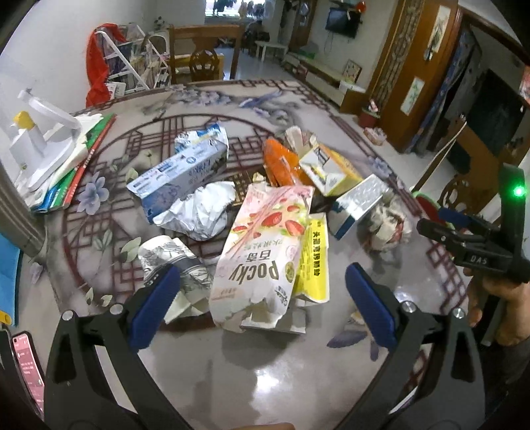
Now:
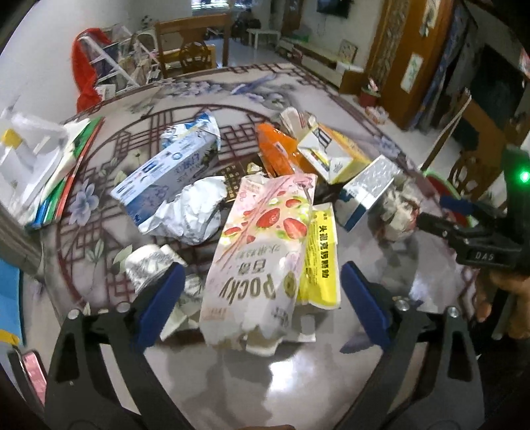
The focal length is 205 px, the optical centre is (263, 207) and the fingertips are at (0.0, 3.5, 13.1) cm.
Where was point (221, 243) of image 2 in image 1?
[230, 238]
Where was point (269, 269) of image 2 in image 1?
[273, 257]
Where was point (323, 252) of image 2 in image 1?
[315, 254]
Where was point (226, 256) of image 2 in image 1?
[234, 248]
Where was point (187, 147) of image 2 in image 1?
[200, 153]
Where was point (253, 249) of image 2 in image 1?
[260, 243]
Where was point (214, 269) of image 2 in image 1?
[223, 258]
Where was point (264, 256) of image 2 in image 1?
[269, 248]
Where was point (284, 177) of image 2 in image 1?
[285, 187]
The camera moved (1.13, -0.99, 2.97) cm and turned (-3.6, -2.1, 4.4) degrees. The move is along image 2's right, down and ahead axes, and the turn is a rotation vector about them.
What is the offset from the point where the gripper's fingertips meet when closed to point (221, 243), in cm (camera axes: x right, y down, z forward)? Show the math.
Match in image 1: (230, 238)
Lens distortion: small
Corrected for the turn = (230, 238) rotated by (3.6, 2.1, -4.4) degrees = (240, 227)
Disparity in x = 240 - 221 = 19 px
Pixels from centre = 240 - 263 = -23 px
Depth = (focal length * move right - pixels from centre * move ahead) / disparity = (205 * 1.13 - (-23) * 2.97) / 19 = (231.65 - (-68.31)) / 19 = 299.96 / 19 = 15.8 cm
Right of the camera = (x - centre x) * depth / focal length = (221 - 263) * 15.8 / 205 = -3.2 cm
Down from the camera = (y - centre y) * depth / focal length = (243 - 207) * 15.8 / 205 = 2.8 cm
From the fingertips = (right, down, depth) - fingertips = (-3.2, 2.8, 15.8) - (0.0, 3.5, 13.1) = (-3.2, -0.7, 2.7) cm
Between the fingers? no
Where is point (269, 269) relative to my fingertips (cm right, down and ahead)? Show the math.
Match in image 1: (273, 257)
Lens distortion: small
Corrected for the turn = (273, 257) rotated by (3.6, 2.1, -4.4) degrees = (284, 242)
Disparity in y = 242 - 269 = -27 px
Pixels from centre = 242 - 207 = 35 px
Depth = (focal length * move down - pixels from centre * move ahead) / disparity = (205 * (-0.99) - 35 * 2.97) / (-27) = (-202.95 - 103.95) / (-27) = -306.9 / (-27) = 11.4 cm
Right of the camera ~ 0.3 cm
Down from the camera ~ 3.6 cm
From the fingertips = (right, down, depth) - fingertips = (0.3, 3.6, 11.4) - (0.0, 3.5, 13.1) = (0.3, 0.1, -1.7) cm
Between the fingers? yes
